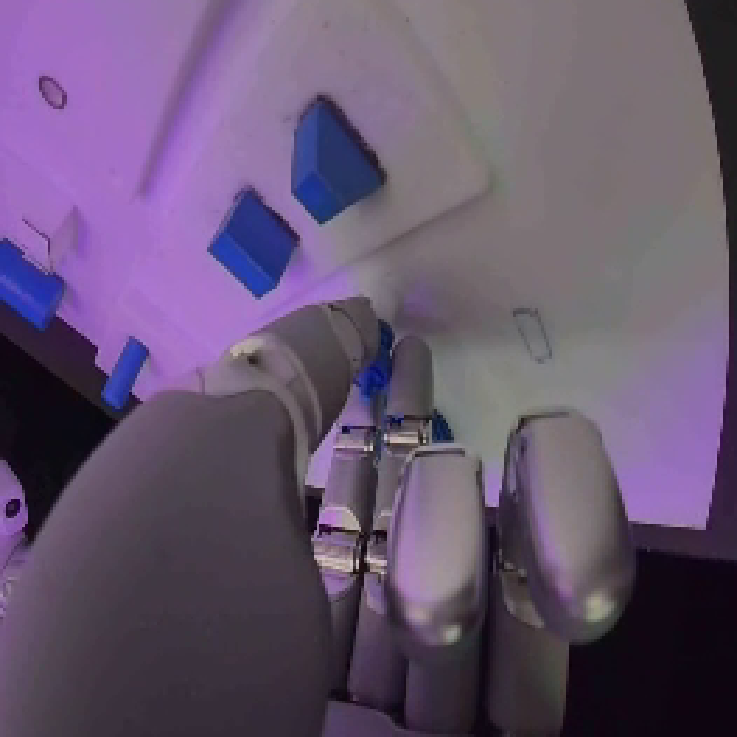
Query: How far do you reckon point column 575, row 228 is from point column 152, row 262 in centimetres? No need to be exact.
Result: approx. 17 cm
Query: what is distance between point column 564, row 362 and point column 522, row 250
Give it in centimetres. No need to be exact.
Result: approx. 4 cm
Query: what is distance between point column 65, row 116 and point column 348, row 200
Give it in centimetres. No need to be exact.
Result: approx. 11 cm
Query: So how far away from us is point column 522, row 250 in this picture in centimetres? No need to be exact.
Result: approx. 10 cm
